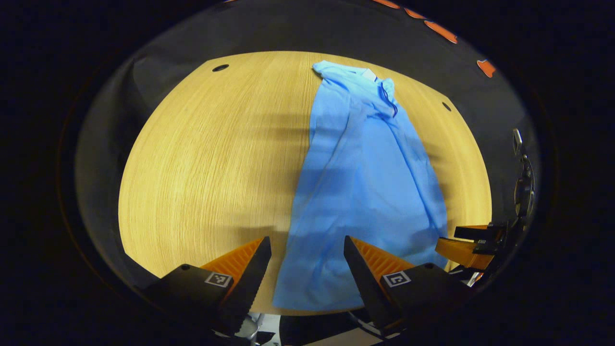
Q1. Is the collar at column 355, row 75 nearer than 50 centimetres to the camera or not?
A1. yes

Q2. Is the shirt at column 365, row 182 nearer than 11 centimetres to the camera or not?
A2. no

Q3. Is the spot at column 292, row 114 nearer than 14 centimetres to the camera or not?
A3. no

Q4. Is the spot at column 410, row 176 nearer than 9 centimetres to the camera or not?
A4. no

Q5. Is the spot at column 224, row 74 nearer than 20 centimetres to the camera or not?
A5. no

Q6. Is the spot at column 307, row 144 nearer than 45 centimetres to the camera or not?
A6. yes

